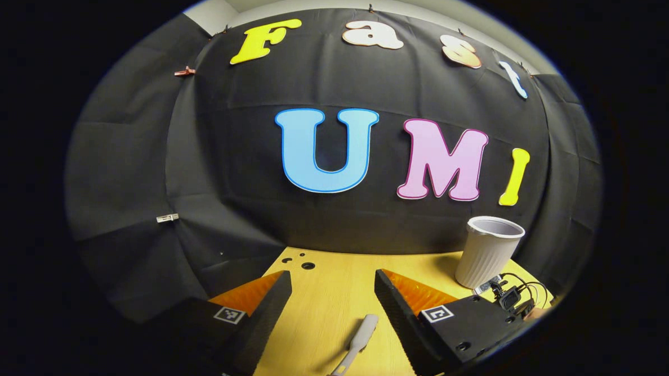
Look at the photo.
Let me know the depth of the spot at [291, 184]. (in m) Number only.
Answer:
0.600
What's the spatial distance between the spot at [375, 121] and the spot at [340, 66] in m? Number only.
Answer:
0.247
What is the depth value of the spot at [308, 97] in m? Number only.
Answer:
0.497
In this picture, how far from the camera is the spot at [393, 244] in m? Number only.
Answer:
0.670
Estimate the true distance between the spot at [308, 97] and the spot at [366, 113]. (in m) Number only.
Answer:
0.189
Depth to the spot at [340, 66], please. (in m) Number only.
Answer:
0.458
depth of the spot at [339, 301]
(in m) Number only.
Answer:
0.442
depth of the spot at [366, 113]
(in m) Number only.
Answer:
0.509
